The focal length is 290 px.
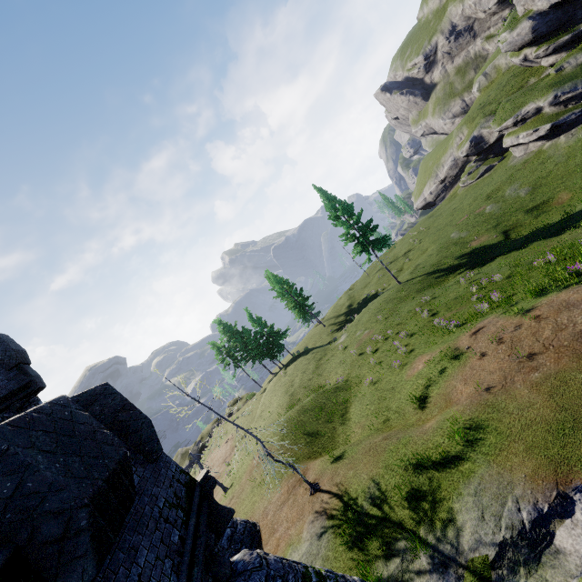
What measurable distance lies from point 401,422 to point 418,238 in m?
36.8

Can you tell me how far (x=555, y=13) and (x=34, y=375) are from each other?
56.7 meters

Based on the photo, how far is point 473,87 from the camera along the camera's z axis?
5059 centimetres

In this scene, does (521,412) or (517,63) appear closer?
(521,412)

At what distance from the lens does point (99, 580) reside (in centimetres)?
336

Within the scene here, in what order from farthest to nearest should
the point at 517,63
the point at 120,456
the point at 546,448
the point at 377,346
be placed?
the point at 517,63 > the point at 377,346 > the point at 546,448 > the point at 120,456

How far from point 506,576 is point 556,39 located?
167 ft

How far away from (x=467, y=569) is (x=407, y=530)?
6.51 feet

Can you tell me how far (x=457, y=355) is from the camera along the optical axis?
14.6m

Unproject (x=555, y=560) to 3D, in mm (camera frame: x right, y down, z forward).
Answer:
(6039, 6164, 6652)

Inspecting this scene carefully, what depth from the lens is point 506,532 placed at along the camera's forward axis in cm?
759

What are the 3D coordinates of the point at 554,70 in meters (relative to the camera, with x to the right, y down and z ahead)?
(30.31, -25.39, 33.50)

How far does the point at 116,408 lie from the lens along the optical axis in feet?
19.5

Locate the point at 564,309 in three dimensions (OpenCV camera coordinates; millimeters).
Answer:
(10748, 733, 11445)

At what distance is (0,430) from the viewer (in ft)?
9.93

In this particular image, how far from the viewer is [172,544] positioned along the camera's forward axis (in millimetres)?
4621

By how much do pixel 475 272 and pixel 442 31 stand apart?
6083 centimetres

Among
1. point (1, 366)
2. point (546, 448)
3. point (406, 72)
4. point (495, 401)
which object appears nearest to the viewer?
point (546, 448)

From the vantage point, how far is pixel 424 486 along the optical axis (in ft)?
32.9

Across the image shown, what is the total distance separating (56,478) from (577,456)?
11.6 m

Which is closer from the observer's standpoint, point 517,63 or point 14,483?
point 14,483

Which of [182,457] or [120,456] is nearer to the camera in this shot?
[120,456]

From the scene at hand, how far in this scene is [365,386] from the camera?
20719 mm
